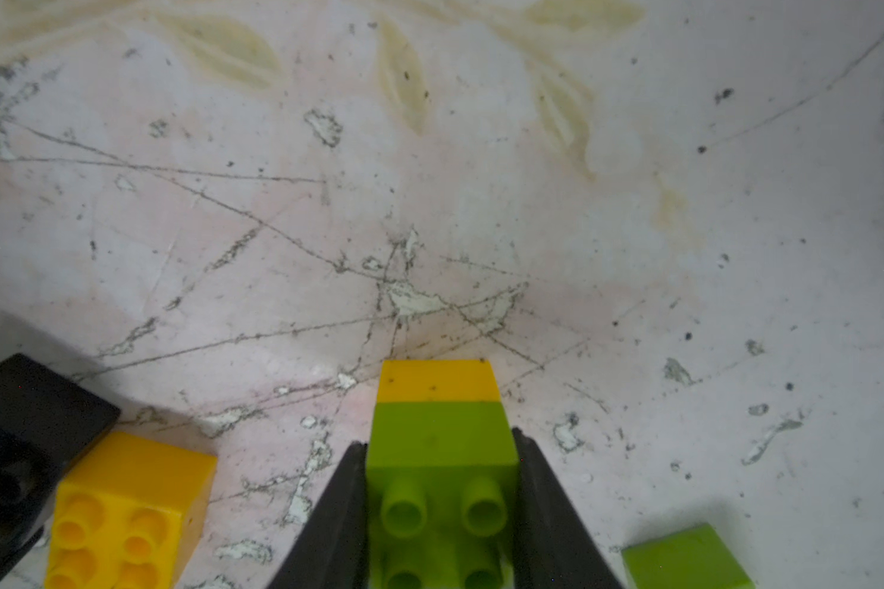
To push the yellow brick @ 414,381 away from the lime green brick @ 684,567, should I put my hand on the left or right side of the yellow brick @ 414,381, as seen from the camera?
right

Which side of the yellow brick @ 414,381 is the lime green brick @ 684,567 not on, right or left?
left

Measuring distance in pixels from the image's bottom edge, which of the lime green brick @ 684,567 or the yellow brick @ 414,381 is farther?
the yellow brick

